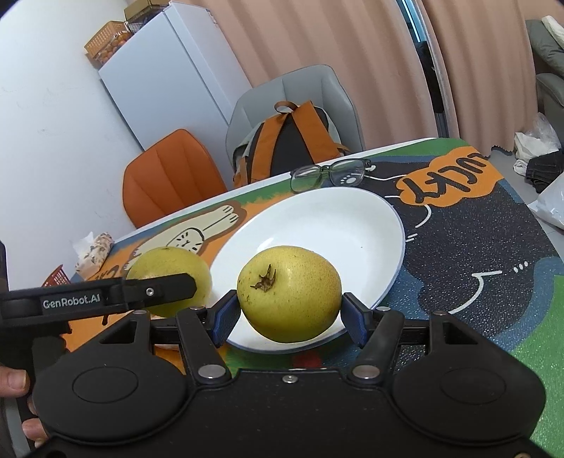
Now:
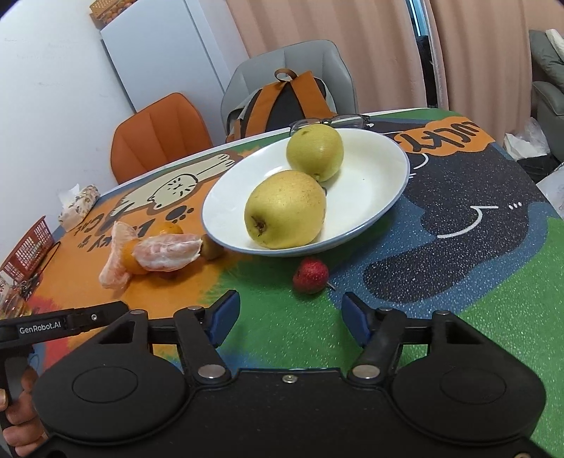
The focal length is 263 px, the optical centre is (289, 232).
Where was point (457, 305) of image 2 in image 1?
hidden
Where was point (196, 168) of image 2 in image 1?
[202, 222]
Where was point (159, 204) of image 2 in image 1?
hidden
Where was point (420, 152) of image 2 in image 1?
[423, 203]
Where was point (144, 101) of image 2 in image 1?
[150, 139]
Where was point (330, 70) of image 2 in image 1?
[330, 97]
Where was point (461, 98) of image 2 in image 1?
[467, 103]
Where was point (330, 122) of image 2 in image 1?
[330, 168]
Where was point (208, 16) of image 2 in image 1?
[203, 48]
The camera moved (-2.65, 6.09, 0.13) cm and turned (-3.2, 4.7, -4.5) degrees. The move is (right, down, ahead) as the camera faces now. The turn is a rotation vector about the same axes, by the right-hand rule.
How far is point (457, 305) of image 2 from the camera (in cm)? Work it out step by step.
Same point in image 1: hidden, so can't triangulate
Depth by eye ~ 14.3 cm
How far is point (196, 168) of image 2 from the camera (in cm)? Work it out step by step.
Same point in image 1: (202, 222)
Lens distortion: too large to triangulate
Depth by eye ~ 47.5 cm
